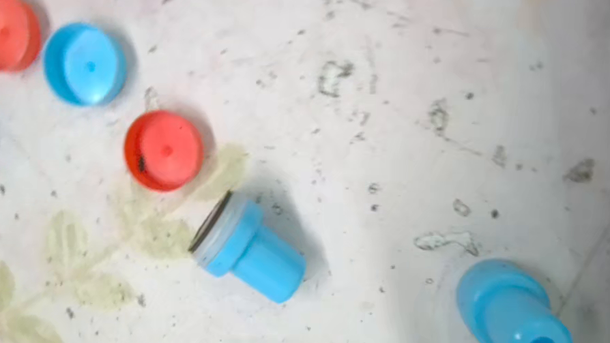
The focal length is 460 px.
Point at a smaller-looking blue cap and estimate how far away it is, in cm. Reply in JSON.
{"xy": [83, 54], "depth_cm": 16.0}
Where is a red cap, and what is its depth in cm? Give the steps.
Pixel: (165, 148)
Opposite edges: (124, 151), (202, 151)
Apparent span = 202 - 124 = 78 px
True span ≈ 2.8 cm
Distance from the camera = focal length × true span / apparent span = 460 × 2.8 / 78 = 16.5 cm
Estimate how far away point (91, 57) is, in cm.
16.0
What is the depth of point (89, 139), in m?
0.166
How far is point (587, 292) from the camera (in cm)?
15.9
